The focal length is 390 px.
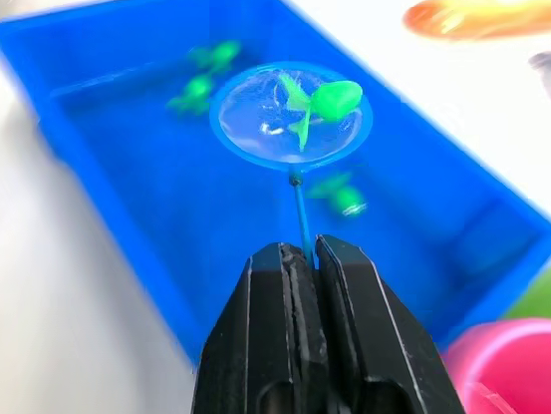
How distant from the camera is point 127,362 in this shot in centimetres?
20.6

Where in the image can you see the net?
(291, 116)

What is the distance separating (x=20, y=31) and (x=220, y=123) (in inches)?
6.84

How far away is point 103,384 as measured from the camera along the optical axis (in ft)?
0.65

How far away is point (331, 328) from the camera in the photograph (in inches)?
2.71

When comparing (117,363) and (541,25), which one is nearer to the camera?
(117,363)

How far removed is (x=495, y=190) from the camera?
0.22 m

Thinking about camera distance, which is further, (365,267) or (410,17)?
(410,17)

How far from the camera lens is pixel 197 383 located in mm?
60

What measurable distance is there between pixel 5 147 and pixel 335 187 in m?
0.23

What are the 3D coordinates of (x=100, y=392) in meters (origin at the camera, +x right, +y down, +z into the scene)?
(-0.090, 0.095, 0.197)

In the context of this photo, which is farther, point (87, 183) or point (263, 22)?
point (263, 22)

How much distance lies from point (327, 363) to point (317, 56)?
26.0cm

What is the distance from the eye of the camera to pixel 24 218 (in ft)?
0.81

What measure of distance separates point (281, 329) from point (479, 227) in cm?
20.6

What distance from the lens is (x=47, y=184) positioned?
0.860 ft

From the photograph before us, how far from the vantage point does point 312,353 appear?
0.06 m

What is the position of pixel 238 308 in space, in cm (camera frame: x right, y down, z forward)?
(-0.6, 1.7, 6.7)
